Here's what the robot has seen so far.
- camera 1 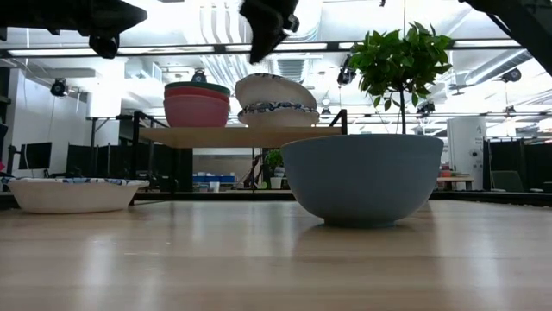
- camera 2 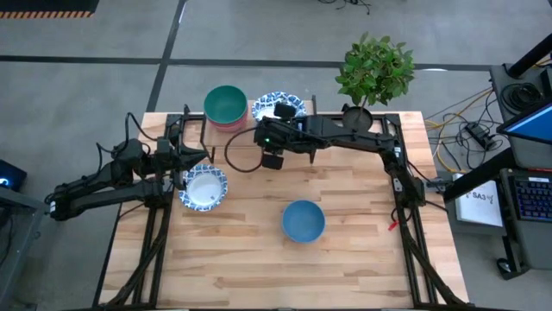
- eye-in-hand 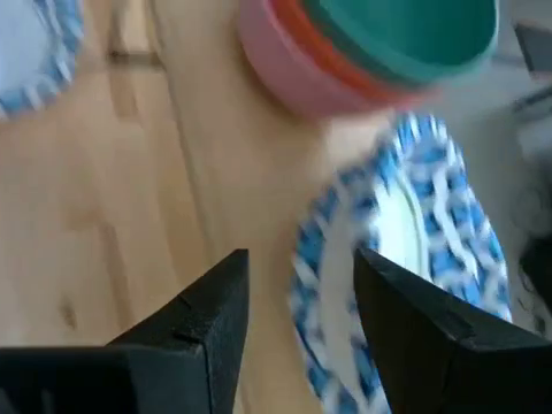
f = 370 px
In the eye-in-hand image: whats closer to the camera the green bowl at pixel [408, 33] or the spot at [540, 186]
The green bowl at pixel [408, 33].

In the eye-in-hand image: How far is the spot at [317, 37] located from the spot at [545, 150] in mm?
3081 millimetres.

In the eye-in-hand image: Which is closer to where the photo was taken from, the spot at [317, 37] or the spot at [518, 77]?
The spot at [317, 37].

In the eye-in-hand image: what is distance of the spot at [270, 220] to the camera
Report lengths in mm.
241 millimetres.

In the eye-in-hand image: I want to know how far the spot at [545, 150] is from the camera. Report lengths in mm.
2602 millimetres.

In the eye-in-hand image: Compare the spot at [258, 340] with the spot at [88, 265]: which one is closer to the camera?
The spot at [258, 340].

